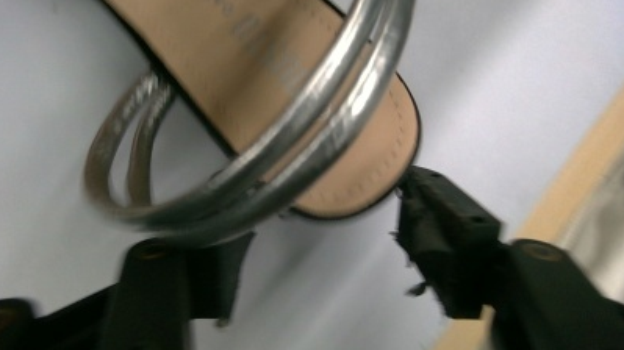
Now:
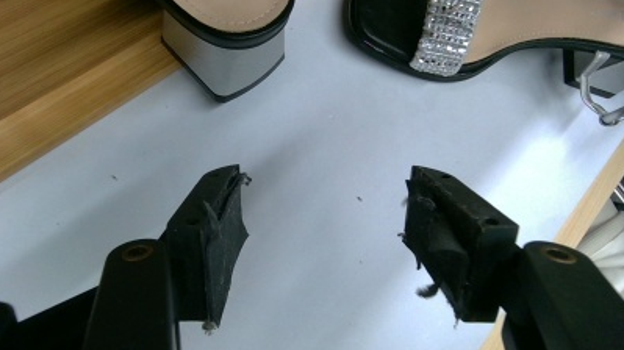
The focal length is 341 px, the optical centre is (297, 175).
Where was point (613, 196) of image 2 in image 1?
out of view
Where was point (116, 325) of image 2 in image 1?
on the gripper
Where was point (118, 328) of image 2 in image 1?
on the gripper
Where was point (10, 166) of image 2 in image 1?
out of view
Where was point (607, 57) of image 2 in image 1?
out of view
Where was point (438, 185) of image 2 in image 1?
on the gripper
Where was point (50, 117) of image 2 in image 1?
out of view
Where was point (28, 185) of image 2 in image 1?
out of view
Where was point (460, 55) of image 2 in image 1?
out of view
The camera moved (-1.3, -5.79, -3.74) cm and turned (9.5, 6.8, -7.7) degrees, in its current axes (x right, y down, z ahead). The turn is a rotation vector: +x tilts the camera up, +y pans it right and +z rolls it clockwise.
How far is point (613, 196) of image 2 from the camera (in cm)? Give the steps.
Same point in image 1: out of view, so can't triangulate
Depth by eye ≈ 26.6 cm
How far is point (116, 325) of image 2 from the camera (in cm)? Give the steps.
Same point in image 1: it moves with the camera, so can't triangulate
Depth by eye ≈ 5.3 cm
